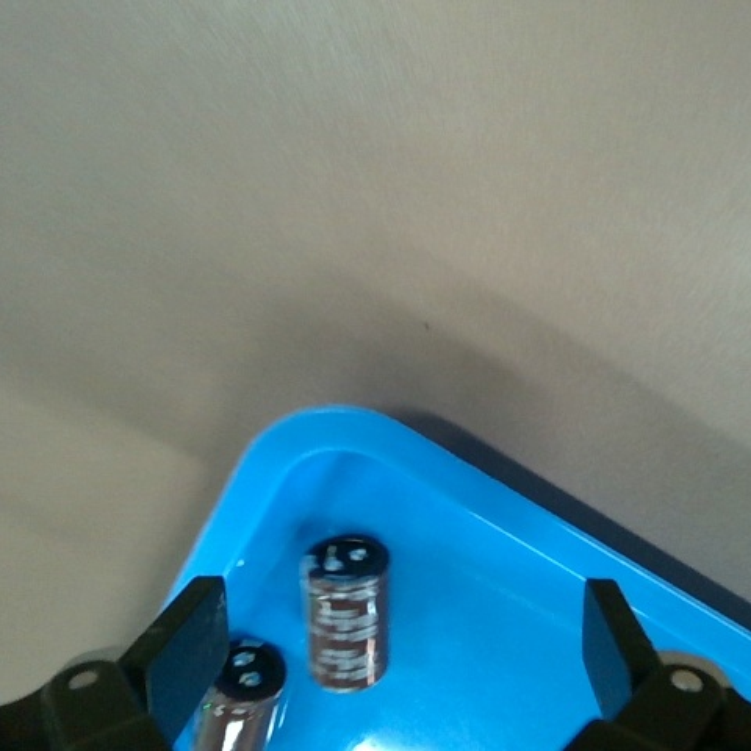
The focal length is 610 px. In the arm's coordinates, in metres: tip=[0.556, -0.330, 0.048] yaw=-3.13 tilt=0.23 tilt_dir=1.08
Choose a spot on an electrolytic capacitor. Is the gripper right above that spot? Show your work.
Electrolytic capacitor: pixel (346, 578)
Going straight down, the gripper lands at: (429, 519)
Offset right in the picture ≈ -0.023 m
Offset up in the picture ≈ -0.008 m
Picture right, in the arm's axes = (cos(yaw), sin(yaw)) = (cos(-3.13), sin(-3.13)) = (-1.000, -0.012)
Picture up, in the arm's axes = (-sin(yaw), cos(yaw)) = (0.012, -1.000)
Move = offset right × picture right + offset up × picture up = -0.023 × (-1.000, -0.012) + (-0.008) × (0.012, -1.000) = (0.023, 0.008) m
Target = tip + move = (0.556, -0.330) + (0.023, 0.008) = (0.579, -0.322) m
Distance to move = √(0.023² + 0.008²) = 0.024 m
Lined up (within 0.02 m)? 0.024 ≥ 0.02, so no
